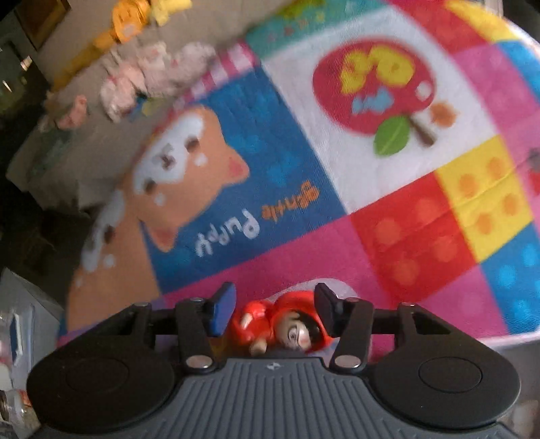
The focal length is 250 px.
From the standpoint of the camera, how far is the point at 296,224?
21.9cm

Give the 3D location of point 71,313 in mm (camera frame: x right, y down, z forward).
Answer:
(-276, 116, 248)

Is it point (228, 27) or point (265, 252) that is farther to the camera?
point (228, 27)

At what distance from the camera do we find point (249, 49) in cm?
25.3

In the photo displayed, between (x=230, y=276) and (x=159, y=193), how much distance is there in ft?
0.376

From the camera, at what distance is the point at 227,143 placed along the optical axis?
9.41 inches

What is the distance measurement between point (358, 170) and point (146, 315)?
198mm

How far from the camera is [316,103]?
8.81 inches

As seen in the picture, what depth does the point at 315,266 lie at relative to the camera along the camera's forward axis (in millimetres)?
211

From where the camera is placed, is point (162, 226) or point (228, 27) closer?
point (162, 226)

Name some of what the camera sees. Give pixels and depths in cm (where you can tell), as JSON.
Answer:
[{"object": "red hooded suit", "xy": [270, 324]}, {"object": "colourful patchwork mat", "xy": [338, 236], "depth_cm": 21.1}]

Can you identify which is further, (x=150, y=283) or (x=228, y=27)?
(x=228, y=27)

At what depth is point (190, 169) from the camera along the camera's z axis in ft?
0.790

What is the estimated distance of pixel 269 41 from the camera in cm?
24.6

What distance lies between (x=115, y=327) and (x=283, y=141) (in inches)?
8.21

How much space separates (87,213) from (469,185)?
110.8 cm

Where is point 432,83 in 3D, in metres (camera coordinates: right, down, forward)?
(0.162, -0.147, 0.186)

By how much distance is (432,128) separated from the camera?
190 millimetres
